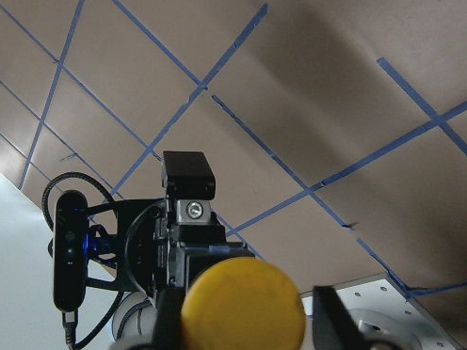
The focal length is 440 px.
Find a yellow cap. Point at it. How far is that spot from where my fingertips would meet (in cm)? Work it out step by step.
Where the fingertips would meet: pixel (246, 312), depth ≈ 16.0 cm
Yellow cap: pixel (243, 315), depth ≈ 13.4 cm
Ahead = object depth - fingertip depth = 13.4 - 16.0 = -2.6 cm
Right of the fingertips ≈ -0.3 cm
Down from the fingertips ≈ -0.8 cm
Straight-line distance = √(ahead² + right² + down²) = √((-2.6)² + (-0.3)² + (-0.8)²) = 2.7 cm
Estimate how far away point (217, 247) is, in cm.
20.1
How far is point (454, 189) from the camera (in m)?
0.559
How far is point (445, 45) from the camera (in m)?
0.459
